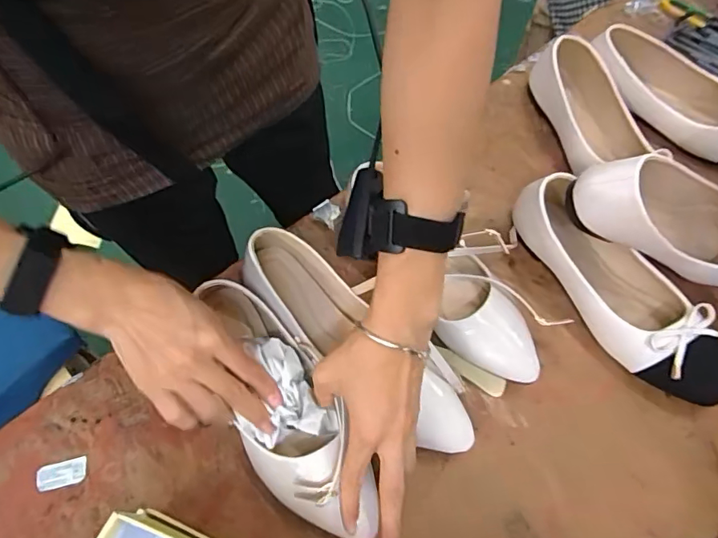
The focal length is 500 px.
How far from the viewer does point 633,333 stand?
1.448 feet

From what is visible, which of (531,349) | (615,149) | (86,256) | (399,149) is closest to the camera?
(399,149)

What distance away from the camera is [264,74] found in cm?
53.7

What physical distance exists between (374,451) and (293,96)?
0.416 meters

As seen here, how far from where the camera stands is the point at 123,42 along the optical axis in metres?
0.391

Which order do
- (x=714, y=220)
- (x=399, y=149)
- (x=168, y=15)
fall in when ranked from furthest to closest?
(x=714, y=220), (x=168, y=15), (x=399, y=149)

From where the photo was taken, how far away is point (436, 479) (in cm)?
42.2

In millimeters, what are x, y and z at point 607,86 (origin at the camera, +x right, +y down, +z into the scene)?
(284, -208, 578)

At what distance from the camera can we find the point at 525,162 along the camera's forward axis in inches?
23.33

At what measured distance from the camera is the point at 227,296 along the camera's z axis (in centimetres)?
46.8

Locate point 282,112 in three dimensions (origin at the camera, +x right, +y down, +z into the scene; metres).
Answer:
(-0.091, -0.184, 0.598)

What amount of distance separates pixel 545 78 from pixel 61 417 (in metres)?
0.619

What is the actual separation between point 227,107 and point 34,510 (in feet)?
1.348

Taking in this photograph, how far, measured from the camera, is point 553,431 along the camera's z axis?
440 mm

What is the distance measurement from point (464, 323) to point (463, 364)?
0.126 ft

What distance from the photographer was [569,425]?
1.454ft

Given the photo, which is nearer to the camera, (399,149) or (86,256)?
(399,149)

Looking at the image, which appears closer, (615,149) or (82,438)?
(82,438)

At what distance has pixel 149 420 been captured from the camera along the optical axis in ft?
1.439

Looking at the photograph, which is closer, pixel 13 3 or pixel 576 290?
pixel 13 3

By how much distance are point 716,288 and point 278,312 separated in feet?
1.447

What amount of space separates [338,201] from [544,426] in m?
0.309

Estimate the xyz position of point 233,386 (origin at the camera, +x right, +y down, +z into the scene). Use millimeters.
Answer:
(-97, 91, 381)
